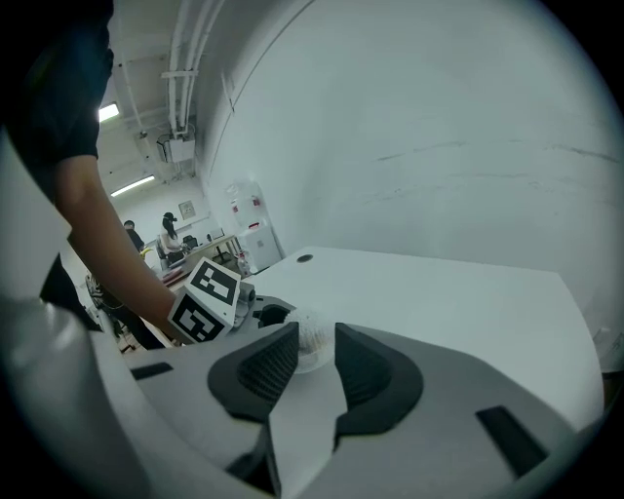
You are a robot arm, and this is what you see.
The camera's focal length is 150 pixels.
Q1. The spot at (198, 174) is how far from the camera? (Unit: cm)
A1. 389.1

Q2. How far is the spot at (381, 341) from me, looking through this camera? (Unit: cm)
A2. 7.0

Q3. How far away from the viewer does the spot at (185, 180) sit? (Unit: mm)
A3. 3838

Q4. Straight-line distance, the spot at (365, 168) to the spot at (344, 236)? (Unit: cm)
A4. 37.3

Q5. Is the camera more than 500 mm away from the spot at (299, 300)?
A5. nope

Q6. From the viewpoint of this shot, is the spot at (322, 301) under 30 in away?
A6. yep

